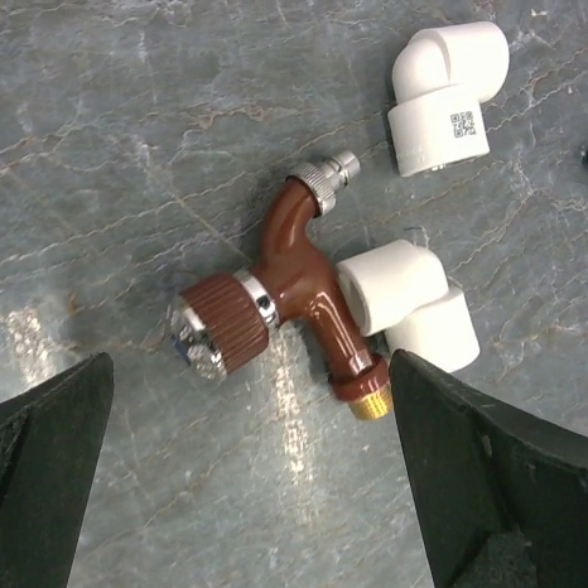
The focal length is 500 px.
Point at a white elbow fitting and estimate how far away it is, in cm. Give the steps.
Location: (449, 70)
Endpoints: (441, 28), (459, 161)
Apparent size = √((459 - 441)² + (161 - 28)²) = 134 px
Real size ≈ 5.5 cm
Distance = focal length · real size / apparent size = 500 · 5.5 / 134 = 20.5 cm
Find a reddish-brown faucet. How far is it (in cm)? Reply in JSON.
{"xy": [226, 316], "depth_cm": 18.0}
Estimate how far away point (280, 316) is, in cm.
19.5
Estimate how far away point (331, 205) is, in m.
0.21
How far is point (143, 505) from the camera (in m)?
0.21
